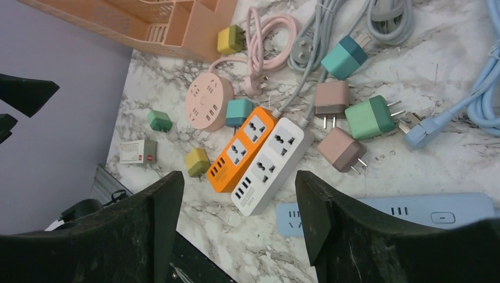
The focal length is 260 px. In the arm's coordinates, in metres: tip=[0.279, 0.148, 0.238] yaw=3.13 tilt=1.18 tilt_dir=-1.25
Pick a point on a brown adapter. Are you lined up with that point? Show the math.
Brown adapter: pixel (341, 150)
Going straight down, the gripper lands at: (355, 183)
Offset right in the image ≈ -0.005 m
Offset up in the image ≈ 0.040 m
Image right, in the arm's axes = (cos(yaw), sin(yaw)) = (cos(3.13), sin(3.13)) = (-1.000, 0.012)
Image up, in the arm's axes = (-sin(yaw), cos(yaw)) = (-0.012, -1.000)
Move = offset right × image right + offset up × image up = -0.005 × (-1.000, 0.012) + 0.040 × (-0.012, -1.000) = (0.005, -0.040) m
New position = tip + move = (0.279, 0.148) + (0.005, -0.040) = (0.284, 0.108) m
Distance to move = √(0.005² + (-0.040)²) = 0.040 m
Lined up (within 0.02 m)? 0.040 ≥ 0.02, so no
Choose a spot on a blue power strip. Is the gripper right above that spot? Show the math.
Blue power strip: pixel (445, 211)
Going straight down, the gripper lands at: (355, 183)
Offset right in the image ≈ 0.090 m
Offset up in the image ≈ -0.030 m
Image right, in the arm's axes = (cos(yaw), sin(yaw)) = (cos(3.13), sin(3.13)) = (-1.000, 0.012)
Image up, in the arm's axes = (-sin(yaw), cos(yaw)) = (-0.012, -1.000)
Move = offset right × image right + offset up × image up = 0.090 × (-1.000, 0.012) + (-0.030) × (-0.012, -1.000) = (-0.090, 0.031) m
New position = tip + move = (0.279, 0.148) + (-0.090, 0.031) = (0.189, 0.179) m
Distance to move = √((-0.090)² + 0.031²) = 0.095 m
Lined up (within 0.02 m)? 0.095 ≥ 0.02, so no
